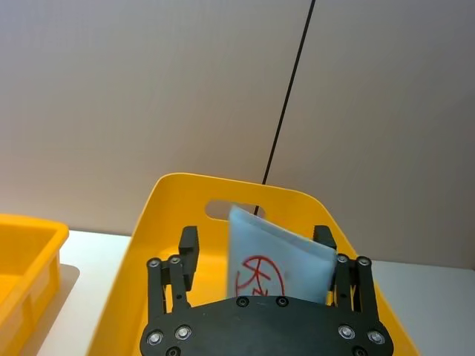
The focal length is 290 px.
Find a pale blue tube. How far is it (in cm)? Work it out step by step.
Pixel: (279, 260)
Opposite edges: (228, 251), (334, 258)
Size in the image = √((334 - 228)² + (258 - 251)²) = 106 px
Real size ≈ 5.6 cm
Depth = focal length × real size / size in the image = 290 × 5.6 / 106 = 15.3 cm
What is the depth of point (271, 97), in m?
0.348
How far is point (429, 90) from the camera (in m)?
0.365
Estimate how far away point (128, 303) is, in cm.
22.3
